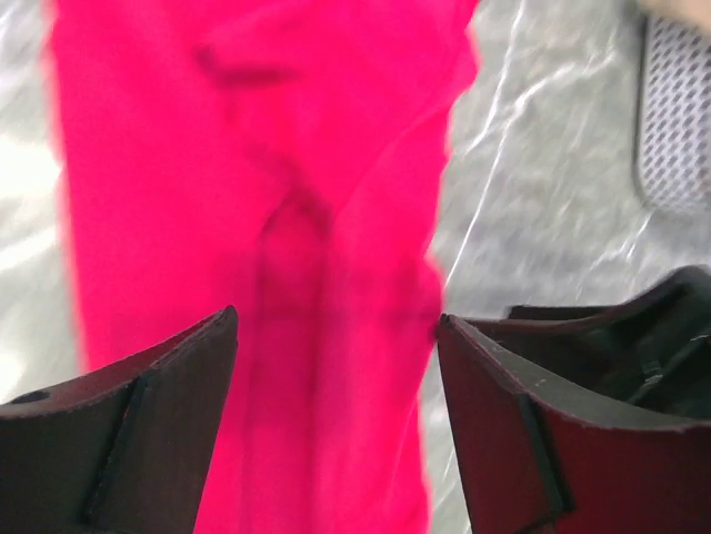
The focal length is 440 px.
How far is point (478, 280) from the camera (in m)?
0.350
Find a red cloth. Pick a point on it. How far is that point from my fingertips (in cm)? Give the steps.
Where the fingertips would meet: pixel (336, 321), depth: about 14.9 cm
Red cloth: pixel (256, 156), depth: about 24.1 cm
Ahead = object depth - fingertip depth = 24.1 - 14.9 = 9.2 cm
Right of the fingertips: about -4.8 cm
Down from the fingertips: about -8.1 cm
Straight-line distance = sqrt(ahead^2 + right^2 + down^2) = sqrt(9.2^2 + (-4.8)^2 + (-8.1)^2) = 13.2 cm
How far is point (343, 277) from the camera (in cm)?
27.2
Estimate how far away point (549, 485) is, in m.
0.065
